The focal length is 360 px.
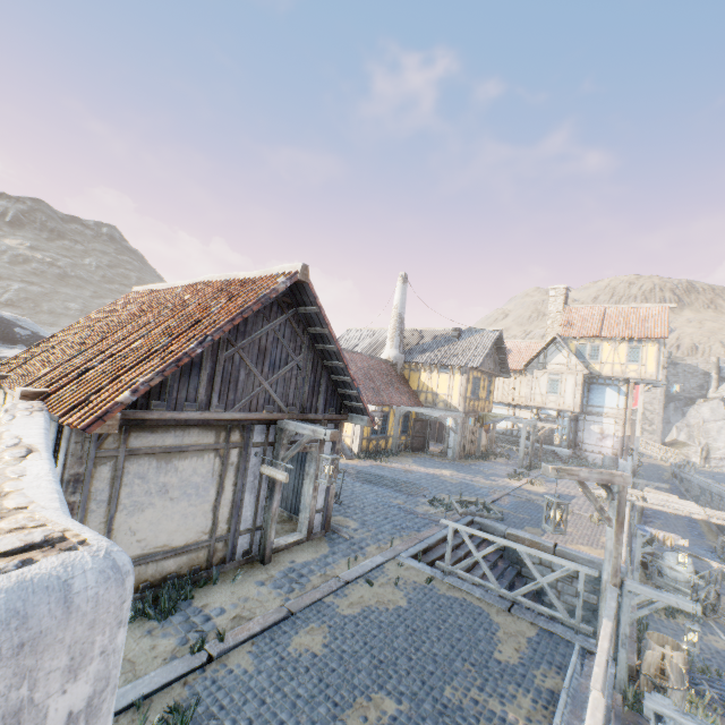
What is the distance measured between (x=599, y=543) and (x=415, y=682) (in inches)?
370

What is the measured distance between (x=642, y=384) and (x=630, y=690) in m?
23.0

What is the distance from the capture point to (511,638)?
6.16 meters

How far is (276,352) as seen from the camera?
7387mm

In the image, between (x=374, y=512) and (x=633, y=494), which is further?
(x=633, y=494)

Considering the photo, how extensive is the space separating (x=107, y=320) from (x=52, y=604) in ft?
33.0

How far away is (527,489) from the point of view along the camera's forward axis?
56.3 ft

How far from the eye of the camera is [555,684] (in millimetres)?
5250

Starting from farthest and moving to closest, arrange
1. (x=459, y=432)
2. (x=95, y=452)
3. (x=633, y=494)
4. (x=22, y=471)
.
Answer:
(x=459, y=432) → (x=633, y=494) → (x=95, y=452) → (x=22, y=471)

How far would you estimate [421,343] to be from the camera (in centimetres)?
2639

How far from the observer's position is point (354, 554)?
842 cm

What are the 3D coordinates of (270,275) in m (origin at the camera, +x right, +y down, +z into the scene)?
(-1.85, -1.74, 7.26)

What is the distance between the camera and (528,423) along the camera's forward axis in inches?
905

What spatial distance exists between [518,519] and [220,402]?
11187mm

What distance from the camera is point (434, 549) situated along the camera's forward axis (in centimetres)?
962

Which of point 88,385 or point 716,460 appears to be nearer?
point 88,385

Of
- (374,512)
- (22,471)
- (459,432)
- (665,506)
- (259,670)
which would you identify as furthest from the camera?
(459,432)

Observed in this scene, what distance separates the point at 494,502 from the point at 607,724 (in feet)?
32.8

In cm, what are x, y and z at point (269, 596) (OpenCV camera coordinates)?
(-166, 415, 643)

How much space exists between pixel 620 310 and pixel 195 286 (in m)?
32.1

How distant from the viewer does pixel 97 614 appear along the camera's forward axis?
118cm

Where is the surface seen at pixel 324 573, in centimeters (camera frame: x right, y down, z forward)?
(-78, 433, 743)
